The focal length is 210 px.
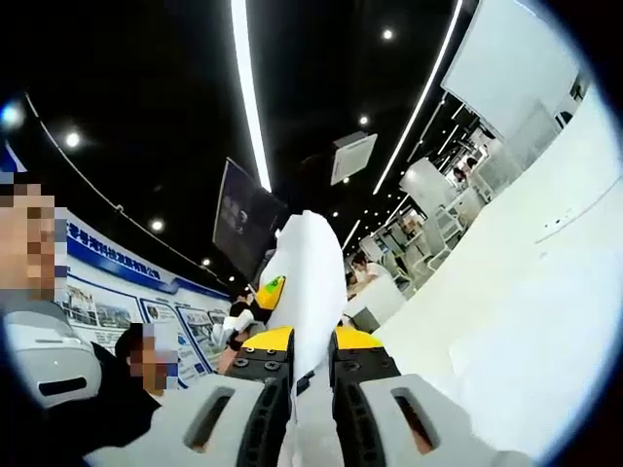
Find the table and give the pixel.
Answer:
(544, 292)

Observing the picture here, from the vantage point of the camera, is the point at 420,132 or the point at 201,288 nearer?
the point at 201,288

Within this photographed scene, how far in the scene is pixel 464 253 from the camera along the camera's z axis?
1.724ft

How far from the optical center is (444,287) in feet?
1.464

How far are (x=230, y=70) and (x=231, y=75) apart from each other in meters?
0.060

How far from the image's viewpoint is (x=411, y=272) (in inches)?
96.69

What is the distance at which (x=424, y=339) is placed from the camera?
0.301 meters

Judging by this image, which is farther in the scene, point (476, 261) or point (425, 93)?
point (425, 93)

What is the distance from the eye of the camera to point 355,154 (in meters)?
3.210

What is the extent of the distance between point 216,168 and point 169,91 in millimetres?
1241

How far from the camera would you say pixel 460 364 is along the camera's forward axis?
16.3 cm

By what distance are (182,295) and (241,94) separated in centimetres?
289.6

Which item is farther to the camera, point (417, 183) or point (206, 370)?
point (417, 183)

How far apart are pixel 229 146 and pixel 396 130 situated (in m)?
3.379

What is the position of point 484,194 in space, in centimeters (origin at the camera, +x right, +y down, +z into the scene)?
(277.6, -68.5, 238.5)

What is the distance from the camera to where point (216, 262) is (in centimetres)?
396.0

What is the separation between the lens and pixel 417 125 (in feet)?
12.666

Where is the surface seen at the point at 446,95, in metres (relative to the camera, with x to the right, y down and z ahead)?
(3.232, -3.386, 3.247)
